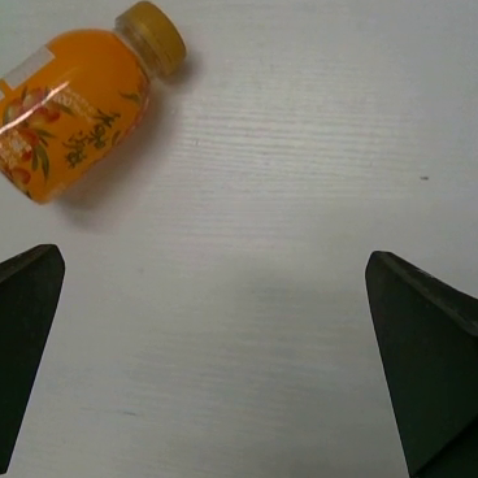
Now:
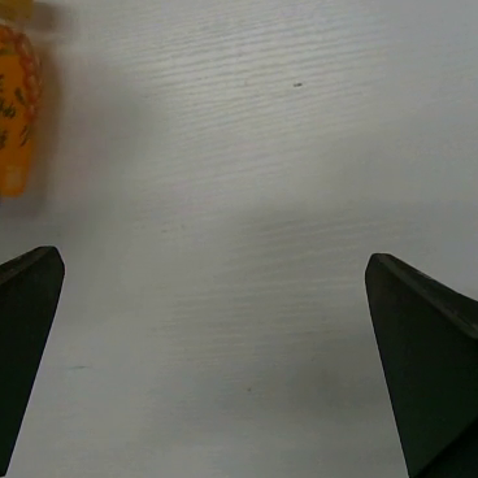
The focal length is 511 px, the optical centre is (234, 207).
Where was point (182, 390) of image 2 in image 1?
[242, 463]
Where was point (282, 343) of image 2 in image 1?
[362, 437]
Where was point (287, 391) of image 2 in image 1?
out of view
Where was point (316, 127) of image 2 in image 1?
[442, 222]
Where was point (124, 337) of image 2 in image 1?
[192, 392]
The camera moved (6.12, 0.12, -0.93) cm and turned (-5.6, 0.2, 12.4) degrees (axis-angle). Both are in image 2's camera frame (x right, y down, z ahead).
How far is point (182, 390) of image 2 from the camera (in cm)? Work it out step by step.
In image 1: (242, 463)
Lens distortion: small
Without the rotation = (242, 463) rotated by (5.6, -0.2, -12.4) degrees = (287, 397)
Disparity in x = 287 - 182 = 105 px
Pixels from centre = 287 - 234 = 53 px
Depth = (focal length · move right - pixels from centre · move ahead) / disparity = (511 · 6.12 - 53 · (-0.93)) / 105 = (3127.32 - (-49.29)) / 105 = 3176.61 / 105 = 30.3 cm
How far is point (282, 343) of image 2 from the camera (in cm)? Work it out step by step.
In image 1: (362, 437)
Lens distortion: small
Without the rotation = (362, 437) rotated by (5.6, -0.2, -12.4) degrees = (395, 349)
Disparity in x = 395 - 282 = 113 px
Pixels from centre = 395 - 234 = 161 px
Depth = (focal length · move right - pixels from centre · move ahead) / disparity = (511 · 6.12 - 161 · (-0.93)) / 113 = (3127.32 - (-149.73)) / 113 = 3277.05 / 113 = 29.0 cm
